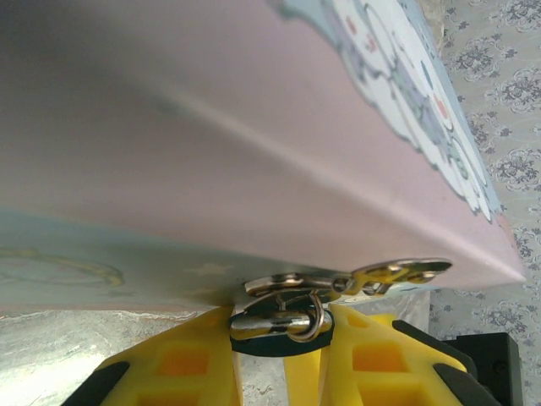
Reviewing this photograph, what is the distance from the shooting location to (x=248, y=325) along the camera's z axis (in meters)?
0.072

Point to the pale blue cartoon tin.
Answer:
[254, 127]

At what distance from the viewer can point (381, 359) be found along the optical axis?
7.0 centimetres

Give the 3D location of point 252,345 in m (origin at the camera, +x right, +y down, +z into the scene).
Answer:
(-0.004, 0.035, 0.082)

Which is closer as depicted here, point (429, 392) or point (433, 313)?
point (429, 392)

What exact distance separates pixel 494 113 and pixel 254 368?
492mm

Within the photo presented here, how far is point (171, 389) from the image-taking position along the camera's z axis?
58mm

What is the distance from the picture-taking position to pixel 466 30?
49.9 centimetres

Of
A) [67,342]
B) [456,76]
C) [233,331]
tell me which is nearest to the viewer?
[233,331]

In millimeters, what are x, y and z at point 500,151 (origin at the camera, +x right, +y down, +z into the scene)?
(333, -74, 473)

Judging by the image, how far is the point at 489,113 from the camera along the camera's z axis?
48.2cm

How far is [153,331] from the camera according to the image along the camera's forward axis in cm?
15.0

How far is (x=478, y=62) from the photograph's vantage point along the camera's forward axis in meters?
0.489

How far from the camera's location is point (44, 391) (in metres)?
0.117

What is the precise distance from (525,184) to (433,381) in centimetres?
51.9

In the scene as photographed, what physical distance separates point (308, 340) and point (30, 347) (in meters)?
0.101

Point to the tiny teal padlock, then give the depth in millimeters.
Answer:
(280, 342), 82 millimeters

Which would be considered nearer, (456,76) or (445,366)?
(445,366)

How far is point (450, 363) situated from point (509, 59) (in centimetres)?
56.0
